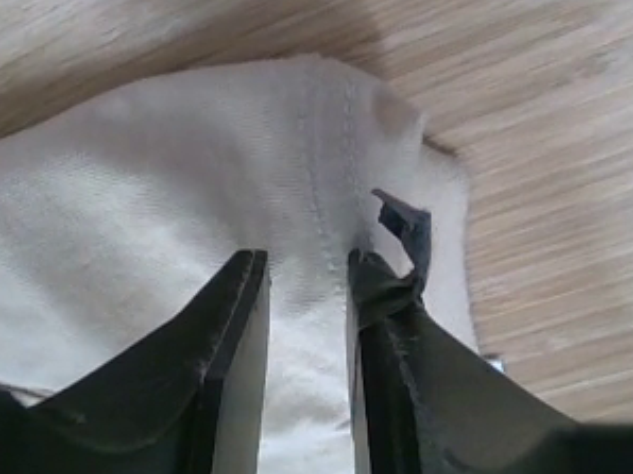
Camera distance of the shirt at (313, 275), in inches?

Close to 6.7 inches.

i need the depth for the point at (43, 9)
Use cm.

I'd estimate 14.9 centimetres.

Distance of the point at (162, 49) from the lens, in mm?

It's roughly 155 millimetres from the lens.

